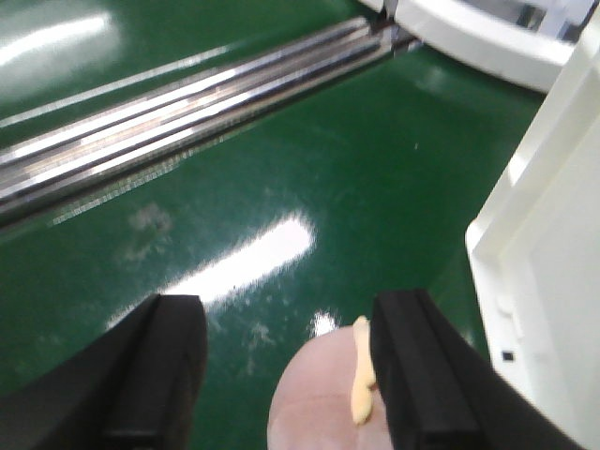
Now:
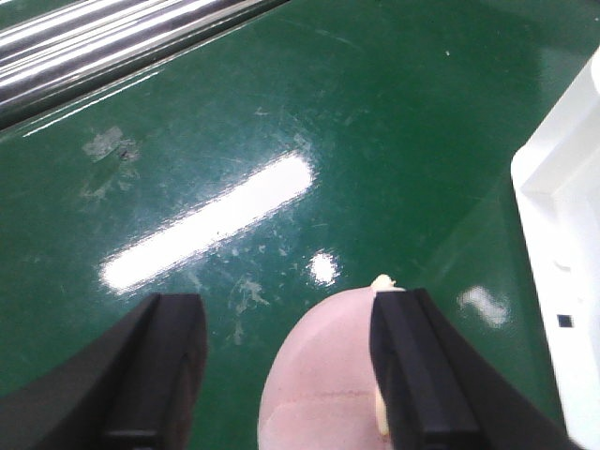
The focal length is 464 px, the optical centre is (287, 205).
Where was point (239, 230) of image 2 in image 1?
[251, 285]
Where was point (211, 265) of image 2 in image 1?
[228, 313]
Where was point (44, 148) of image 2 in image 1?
[97, 220]
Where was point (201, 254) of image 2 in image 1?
[220, 304]
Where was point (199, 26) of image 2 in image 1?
[220, 125]
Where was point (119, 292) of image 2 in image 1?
hidden
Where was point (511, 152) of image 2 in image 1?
[466, 224]
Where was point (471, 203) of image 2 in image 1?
[435, 264]
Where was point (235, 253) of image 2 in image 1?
[248, 303]
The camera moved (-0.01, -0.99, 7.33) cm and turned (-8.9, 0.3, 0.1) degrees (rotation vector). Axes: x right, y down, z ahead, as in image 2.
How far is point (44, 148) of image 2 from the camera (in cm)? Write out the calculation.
Match in image 1: (97, 220)
Lens distortion: small
Without the rotation = (97, 220) rotated by (8.9, -0.3, -0.1) degrees = (93, 148)
Parallax in x = 93 - 44 = 49 px
Pixels from centre = 93 - 287 = -194 px
Depth = (focal length · move right - pixels from centre · move ahead) / parallax = (464 · (-0.01) - (-194) · 7.33) / 49 = (-4.64 - (-1422.02)) / 49 = 1417.38 / 49 = 28.9 cm
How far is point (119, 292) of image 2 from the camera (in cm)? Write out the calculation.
Match in image 1: hidden, so can't triangulate
Depth by eye ≈ 24.6 cm
